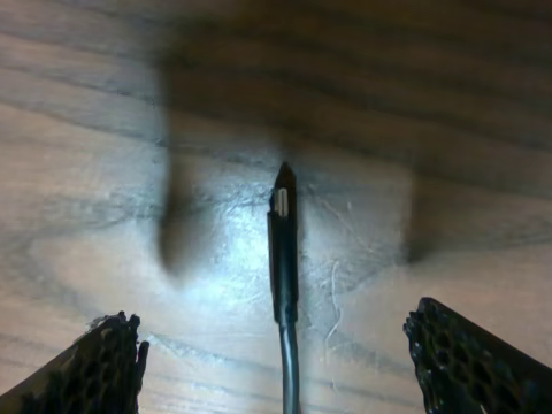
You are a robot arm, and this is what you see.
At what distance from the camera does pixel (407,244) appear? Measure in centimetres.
Close to 10.5 centimetres.
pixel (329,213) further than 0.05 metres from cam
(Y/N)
Y
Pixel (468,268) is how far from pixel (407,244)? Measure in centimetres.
About 2.0 centimetres.
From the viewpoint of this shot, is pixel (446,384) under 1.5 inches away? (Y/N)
N
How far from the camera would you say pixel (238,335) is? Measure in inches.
Roughly 4.8 inches from the viewpoint.
